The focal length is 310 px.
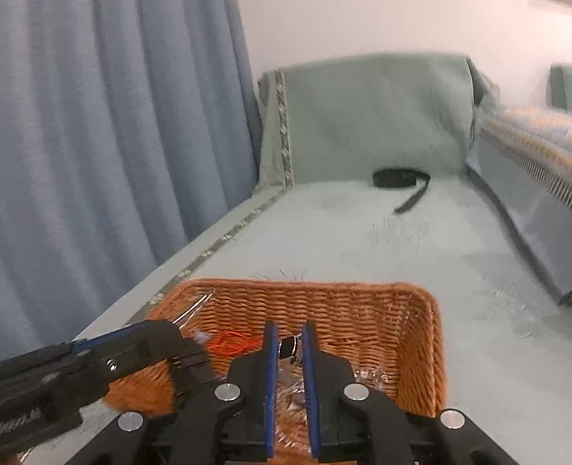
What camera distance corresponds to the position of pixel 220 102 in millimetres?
1021

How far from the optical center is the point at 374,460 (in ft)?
0.170

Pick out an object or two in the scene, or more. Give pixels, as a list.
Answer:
- red cord (231,342)

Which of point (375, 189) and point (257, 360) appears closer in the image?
point (257, 360)

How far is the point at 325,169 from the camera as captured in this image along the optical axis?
1.059 metres

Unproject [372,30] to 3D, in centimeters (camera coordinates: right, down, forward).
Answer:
(32.5, -78.8, 98.8)

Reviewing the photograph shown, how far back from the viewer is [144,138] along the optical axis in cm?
69.0

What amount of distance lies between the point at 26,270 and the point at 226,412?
23.14 inches

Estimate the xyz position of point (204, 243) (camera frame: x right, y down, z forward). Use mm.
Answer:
(-187, 25, 699)

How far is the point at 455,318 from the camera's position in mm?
313

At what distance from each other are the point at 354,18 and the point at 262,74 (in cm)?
45.1

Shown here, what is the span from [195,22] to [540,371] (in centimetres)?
120.3

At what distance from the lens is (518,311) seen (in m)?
0.299

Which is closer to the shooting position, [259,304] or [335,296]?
[335,296]

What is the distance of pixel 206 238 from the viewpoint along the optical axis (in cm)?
73.5

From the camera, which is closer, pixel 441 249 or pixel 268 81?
pixel 441 249

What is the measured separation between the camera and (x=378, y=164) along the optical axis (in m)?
0.991

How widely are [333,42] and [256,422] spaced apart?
1288 mm
